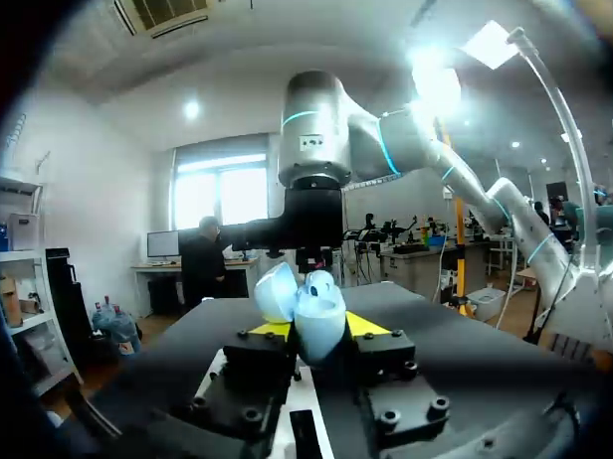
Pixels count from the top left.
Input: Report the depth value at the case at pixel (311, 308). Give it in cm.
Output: About 10.2 centimetres
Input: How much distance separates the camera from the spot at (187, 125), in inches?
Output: About 89.0 inches
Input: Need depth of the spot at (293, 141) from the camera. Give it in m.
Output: About 0.231 metres
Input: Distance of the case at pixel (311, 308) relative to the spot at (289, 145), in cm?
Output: About 19.4 centimetres
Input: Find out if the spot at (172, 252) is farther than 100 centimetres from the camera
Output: Yes
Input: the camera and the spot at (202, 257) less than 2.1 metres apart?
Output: Yes
